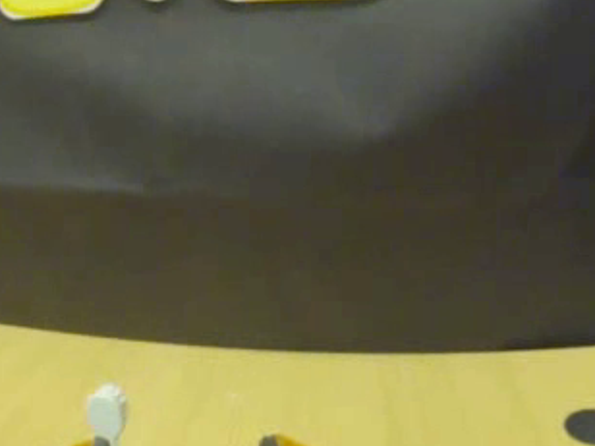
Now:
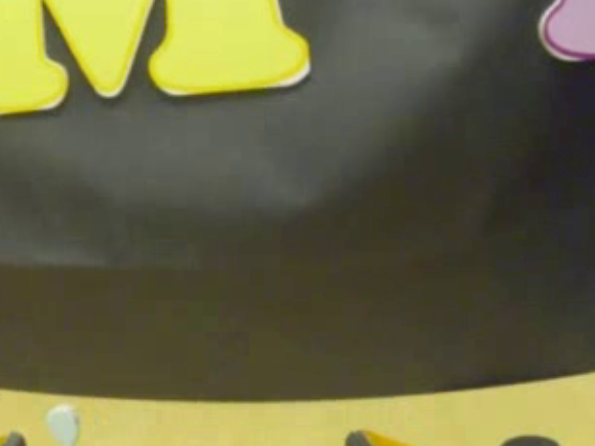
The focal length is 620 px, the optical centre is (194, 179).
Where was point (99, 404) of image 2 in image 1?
[125, 349]
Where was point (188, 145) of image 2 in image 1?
[245, 60]
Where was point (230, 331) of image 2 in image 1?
[280, 272]
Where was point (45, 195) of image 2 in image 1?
[78, 112]
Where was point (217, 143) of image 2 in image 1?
[278, 59]
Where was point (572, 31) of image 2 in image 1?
out of view
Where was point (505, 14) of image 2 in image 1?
out of view
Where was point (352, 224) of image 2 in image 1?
[427, 160]
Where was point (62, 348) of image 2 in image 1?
[89, 284]
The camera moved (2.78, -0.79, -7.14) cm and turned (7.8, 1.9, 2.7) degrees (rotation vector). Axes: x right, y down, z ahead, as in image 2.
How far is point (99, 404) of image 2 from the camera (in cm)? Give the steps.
Same point in image 1: (125, 349)
Lens distortion: too large to triangulate
Depth ≈ 60.3 cm
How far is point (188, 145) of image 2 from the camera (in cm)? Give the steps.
Same point in image 1: (245, 60)
Lens distortion: too large to triangulate
Depth ≈ 57.9 cm
